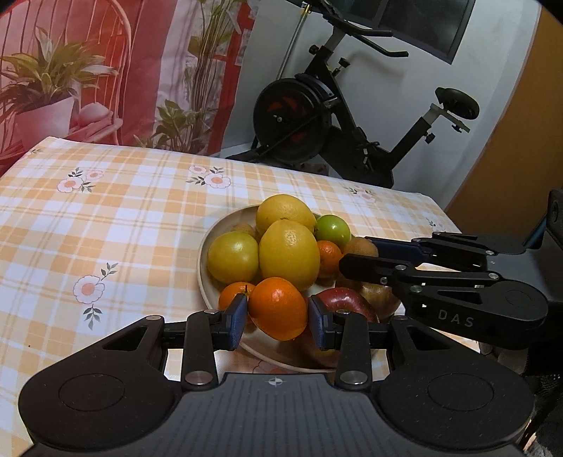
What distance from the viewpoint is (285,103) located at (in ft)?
4.07

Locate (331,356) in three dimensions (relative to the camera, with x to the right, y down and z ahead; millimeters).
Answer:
(37, 79, 160)

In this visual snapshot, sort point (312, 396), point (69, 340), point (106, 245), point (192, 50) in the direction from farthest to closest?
point (192, 50) > point (106, 245) > point (69, 340) > point (312, 396)

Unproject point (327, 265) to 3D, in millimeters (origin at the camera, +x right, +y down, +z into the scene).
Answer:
(48, 26, 244)

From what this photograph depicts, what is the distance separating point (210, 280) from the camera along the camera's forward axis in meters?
0.21

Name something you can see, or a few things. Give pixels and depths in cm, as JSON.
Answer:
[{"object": "exercise bike", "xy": [317, 116], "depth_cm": 117.4}, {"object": "beige plate", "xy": [209, 234], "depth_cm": 23.9}, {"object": "table", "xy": [123, 218], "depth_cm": 25.6}, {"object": "kiwi", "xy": [359, 246], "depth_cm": 19.2}]

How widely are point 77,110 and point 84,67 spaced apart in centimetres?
9.5

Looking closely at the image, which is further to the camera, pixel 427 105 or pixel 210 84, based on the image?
pixel 427 105

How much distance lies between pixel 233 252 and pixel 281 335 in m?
0.09

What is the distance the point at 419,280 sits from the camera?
13.6cm

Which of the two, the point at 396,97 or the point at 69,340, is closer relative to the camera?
the point at 69,340

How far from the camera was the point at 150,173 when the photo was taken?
33.0cm

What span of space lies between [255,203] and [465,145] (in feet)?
4.23

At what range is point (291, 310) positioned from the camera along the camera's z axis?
143 mm

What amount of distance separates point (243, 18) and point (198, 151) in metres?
0.52

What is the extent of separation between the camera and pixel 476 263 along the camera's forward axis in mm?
156

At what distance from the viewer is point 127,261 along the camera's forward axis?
22.0cm

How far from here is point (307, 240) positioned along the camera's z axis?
22.1 centimetres
